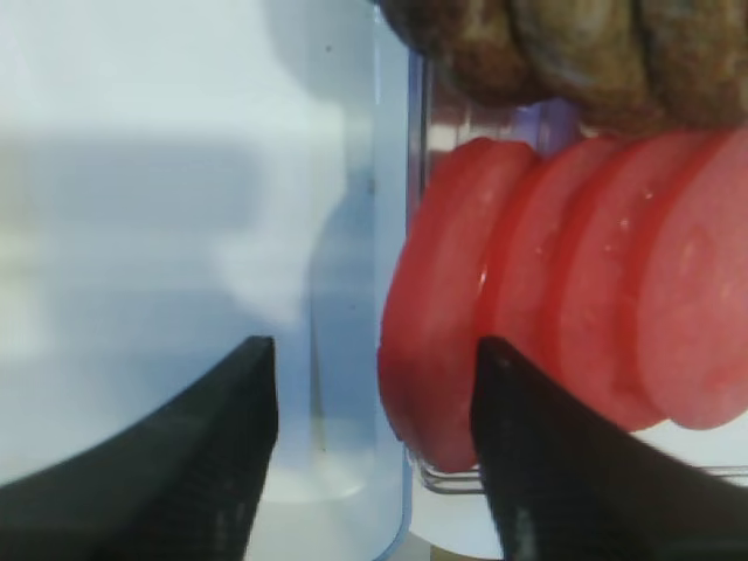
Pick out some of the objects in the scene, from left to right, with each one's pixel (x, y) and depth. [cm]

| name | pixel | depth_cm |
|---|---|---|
| clear plastic container | [182, 181] | 16.4 |
| red tomato slice | [427, 348] | 11.2 |
| clear plastic container | [448, 122] | 15.6 |
| brown meat patty | [472, 43] | 9.8 |
| red tomato slice | [520, 249] | 12.7 |
| red tomato slice | [580, 339] | 13.7 |
| brown meat patty | [590, 54] | 10.1 |
| red tomato slice | [685, 306] | 14.3 |
| brown meat patty | [698, 49] | 10.2 |

